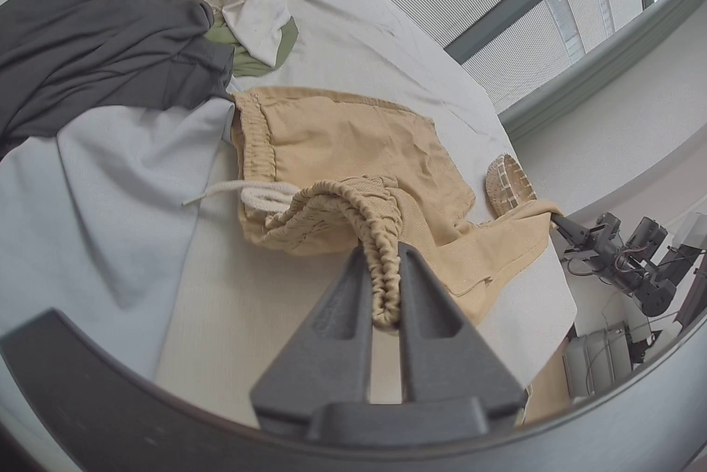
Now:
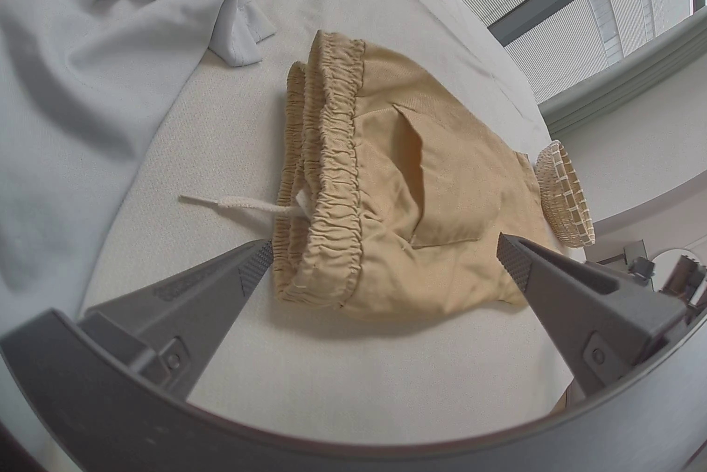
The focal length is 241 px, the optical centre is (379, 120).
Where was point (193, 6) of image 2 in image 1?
[211, 117]
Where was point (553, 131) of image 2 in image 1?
[521, 133]
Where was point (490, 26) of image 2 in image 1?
[451, 43]
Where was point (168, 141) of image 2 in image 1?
[210, 202]
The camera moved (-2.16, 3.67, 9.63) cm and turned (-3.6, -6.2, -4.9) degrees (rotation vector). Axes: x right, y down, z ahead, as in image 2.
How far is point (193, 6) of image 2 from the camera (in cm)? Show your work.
In image 1: (211, 117)
Lens distortion: too large to triangulate
Estimated depth ≈ 10.6 cm
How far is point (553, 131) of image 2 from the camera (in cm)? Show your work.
In image 1: (521, 133)
Lens distortion: too large to triangulate
Estimated depth ≈ 165.8 cm
